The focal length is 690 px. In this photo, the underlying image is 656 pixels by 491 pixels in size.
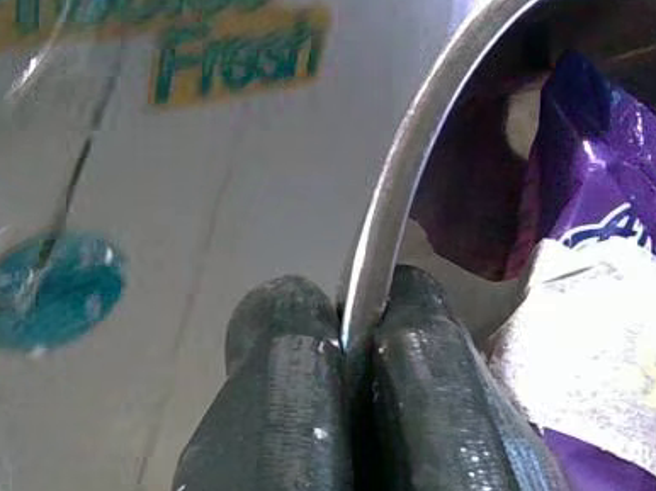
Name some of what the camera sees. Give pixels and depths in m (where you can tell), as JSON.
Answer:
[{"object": "purple packet", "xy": [624, 231], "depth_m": 0.121}, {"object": "metal bowl", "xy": [488, 48]}]

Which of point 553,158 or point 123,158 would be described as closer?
point 553,158

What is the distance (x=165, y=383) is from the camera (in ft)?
1.28

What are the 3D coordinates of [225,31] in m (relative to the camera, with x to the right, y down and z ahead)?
(-0.048, -0.099, 0.316)

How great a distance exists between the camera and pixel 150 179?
321 mm

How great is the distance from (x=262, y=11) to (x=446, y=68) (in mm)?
254

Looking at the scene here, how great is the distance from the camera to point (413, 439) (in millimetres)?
62

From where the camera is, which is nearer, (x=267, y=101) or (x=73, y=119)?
(x=73, y=119)

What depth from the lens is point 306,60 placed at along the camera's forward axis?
35.9 cm

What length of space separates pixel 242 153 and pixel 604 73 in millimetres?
232

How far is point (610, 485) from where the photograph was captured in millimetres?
99

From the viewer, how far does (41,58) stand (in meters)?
0.26

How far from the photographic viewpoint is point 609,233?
12.0cm

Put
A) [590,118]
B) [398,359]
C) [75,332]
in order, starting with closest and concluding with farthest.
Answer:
[398,359] → [590,118] → [75,332]

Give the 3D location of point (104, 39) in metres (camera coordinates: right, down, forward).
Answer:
(-0.092, -0.084, 0.276)

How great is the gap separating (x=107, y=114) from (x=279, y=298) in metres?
0.24

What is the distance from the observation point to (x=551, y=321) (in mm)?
110

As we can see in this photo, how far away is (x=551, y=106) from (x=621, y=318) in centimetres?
4.5
